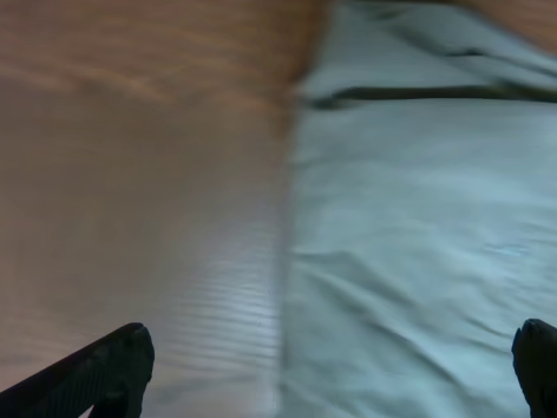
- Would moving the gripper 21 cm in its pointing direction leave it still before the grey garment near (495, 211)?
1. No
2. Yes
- 1
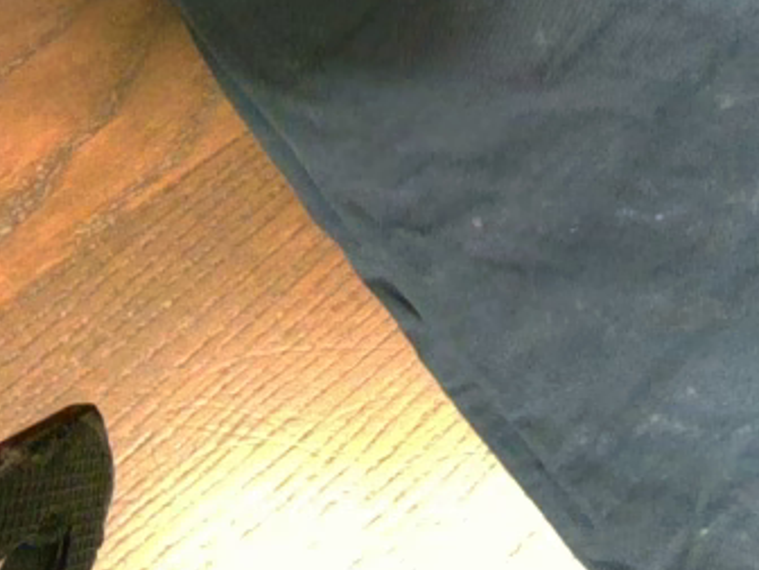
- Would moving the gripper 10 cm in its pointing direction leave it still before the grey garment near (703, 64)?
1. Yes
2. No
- 1
